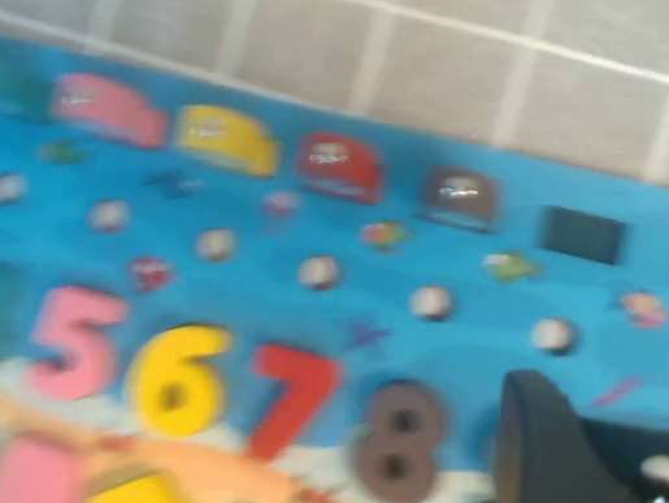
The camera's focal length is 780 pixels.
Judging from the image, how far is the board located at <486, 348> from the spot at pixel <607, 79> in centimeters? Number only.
9.5
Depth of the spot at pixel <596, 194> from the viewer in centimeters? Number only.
24.9
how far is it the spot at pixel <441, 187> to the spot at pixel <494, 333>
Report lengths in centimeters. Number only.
5.7
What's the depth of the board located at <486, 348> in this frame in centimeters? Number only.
25.0
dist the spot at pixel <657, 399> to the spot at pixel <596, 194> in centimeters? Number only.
6.6
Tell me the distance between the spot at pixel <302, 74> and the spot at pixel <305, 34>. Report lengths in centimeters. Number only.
1.4
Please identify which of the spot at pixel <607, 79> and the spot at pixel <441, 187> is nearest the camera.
spot at pixel <441, 187>
